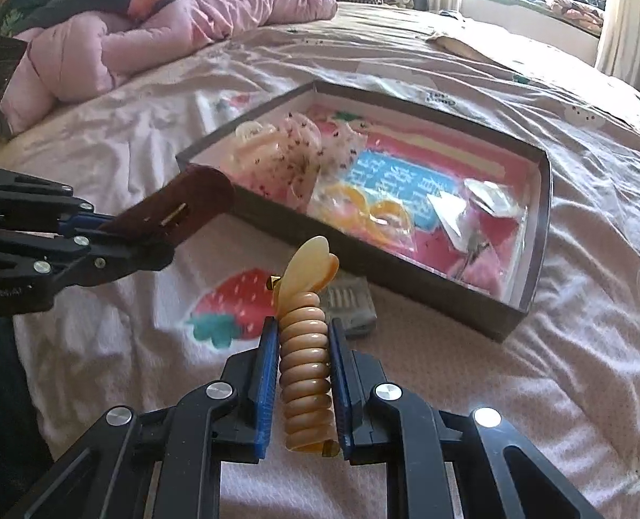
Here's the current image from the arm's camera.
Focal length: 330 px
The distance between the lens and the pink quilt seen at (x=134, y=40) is 0.566 m.
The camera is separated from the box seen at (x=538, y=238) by 0.205 m.
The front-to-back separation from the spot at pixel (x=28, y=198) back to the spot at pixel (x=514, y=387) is 0.041 m.
